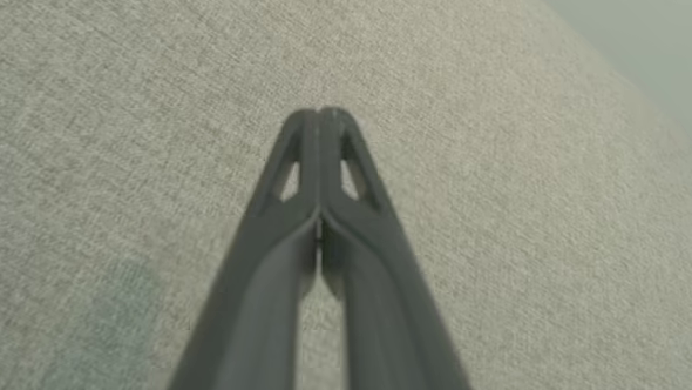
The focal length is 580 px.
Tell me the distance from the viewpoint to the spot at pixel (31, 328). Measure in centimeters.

12.4

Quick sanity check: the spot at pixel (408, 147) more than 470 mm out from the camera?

No.

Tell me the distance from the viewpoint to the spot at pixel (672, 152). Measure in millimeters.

412

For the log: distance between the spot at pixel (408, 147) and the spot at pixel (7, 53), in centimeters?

14.0

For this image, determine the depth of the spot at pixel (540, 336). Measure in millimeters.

223

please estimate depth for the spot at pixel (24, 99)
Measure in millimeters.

136

